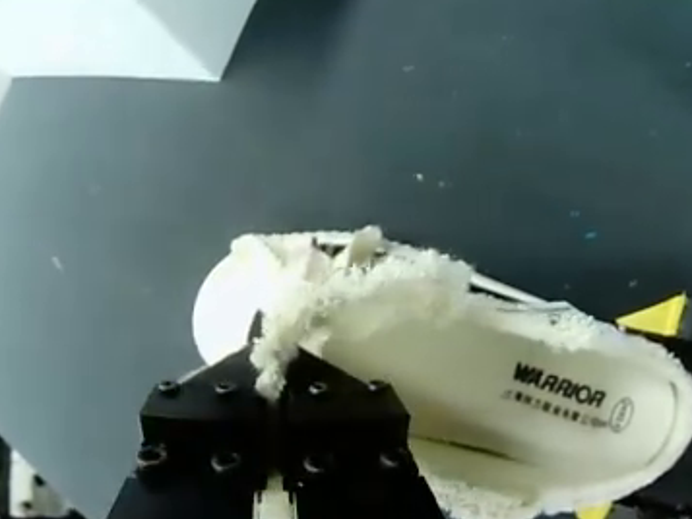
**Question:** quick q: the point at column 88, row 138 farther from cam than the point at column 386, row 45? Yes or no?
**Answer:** yes

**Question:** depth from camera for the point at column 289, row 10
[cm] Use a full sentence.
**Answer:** Relative to the camera, the point at column 289, row 10 sits at a depth of 26.8 cm.

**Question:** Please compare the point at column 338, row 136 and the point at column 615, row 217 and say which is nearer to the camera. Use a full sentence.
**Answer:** The point at column 338, row 136 and the point at column 615, row 217 differ in depth, and the closer of them is the point at column 615, row 217.

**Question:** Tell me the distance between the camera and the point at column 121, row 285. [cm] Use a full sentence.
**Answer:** Measured from the camera, the point at column 121, row 285 is 26.5 cm away.

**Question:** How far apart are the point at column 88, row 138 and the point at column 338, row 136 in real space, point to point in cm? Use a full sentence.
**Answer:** distance from the point at column 88, row 138 to the point at column 338, row 136 is roughly 23.1 cm

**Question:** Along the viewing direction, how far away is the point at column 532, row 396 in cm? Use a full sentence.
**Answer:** The camera sees the point at column 532, row 396 at a depth of 16.9 cm.

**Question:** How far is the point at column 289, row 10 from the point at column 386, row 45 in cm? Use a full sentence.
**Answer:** The actual distance between the point at column 289, row 10 and the point at column 386, row 45 is close to 8.7 cm.

